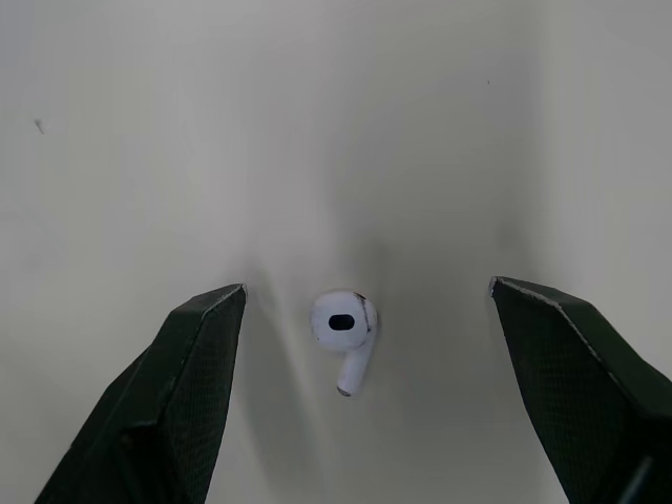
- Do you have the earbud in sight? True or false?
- True.
